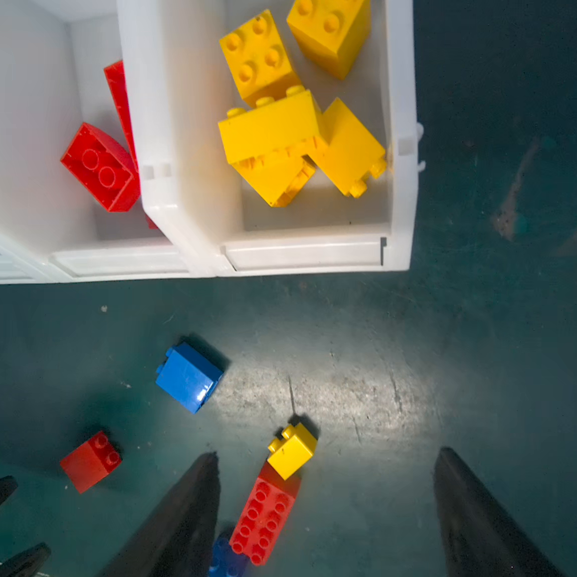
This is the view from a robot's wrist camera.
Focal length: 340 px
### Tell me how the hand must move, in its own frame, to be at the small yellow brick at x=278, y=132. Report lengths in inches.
left 0.6 inches, up 2.9 inches, forward 4.4 inches

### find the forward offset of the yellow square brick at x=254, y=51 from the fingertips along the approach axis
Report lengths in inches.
5.9 inches

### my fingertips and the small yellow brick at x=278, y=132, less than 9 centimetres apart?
no

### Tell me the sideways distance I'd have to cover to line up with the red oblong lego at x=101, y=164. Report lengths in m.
left 0.140 metres

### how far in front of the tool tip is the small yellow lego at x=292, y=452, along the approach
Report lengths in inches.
4.1 inches

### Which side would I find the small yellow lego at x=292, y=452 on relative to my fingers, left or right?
left

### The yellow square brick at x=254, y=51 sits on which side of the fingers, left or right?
left

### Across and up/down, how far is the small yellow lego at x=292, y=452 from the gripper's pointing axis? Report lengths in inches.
left 0.6 inches, down 4.9 inches

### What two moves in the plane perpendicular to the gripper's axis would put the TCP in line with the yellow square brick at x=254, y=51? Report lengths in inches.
left 1.2 inches, up 4.3 inches

